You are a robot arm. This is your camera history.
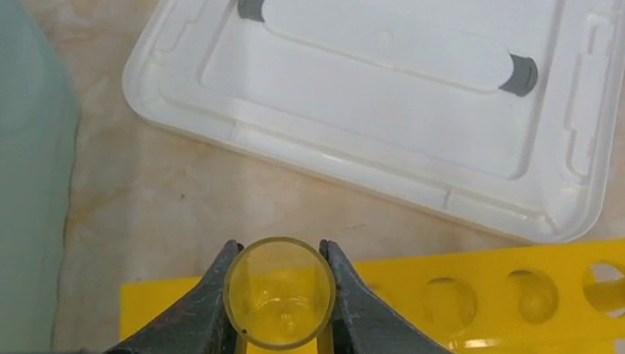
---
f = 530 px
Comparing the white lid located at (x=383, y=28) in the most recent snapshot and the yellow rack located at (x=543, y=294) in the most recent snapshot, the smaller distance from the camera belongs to the yellow rack.
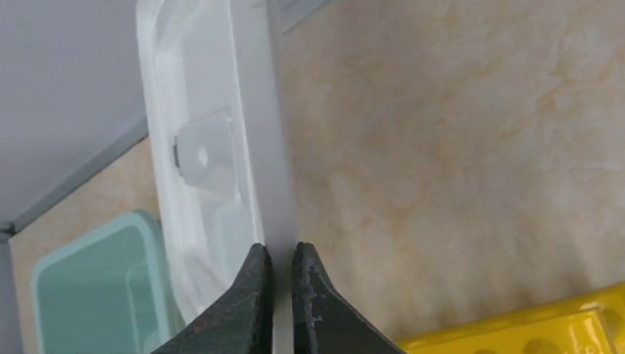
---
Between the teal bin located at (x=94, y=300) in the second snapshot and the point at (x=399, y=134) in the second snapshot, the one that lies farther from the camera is the teal bin located at (x=94, y=300) in the second snapshot.
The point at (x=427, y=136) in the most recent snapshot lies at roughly 43.4cm from the camera.
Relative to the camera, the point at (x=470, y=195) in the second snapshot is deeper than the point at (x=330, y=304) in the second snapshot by 31.2cm.
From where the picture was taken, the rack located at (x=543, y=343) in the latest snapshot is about 28.8cm away.
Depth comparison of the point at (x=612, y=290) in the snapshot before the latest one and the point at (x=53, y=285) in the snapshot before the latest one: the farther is the point at (x=53, y=285) in the snapshot before the latest one.
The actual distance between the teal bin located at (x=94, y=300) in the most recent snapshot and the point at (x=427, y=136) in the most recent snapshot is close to 38.9cm.
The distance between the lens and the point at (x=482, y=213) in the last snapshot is 40.3cm.
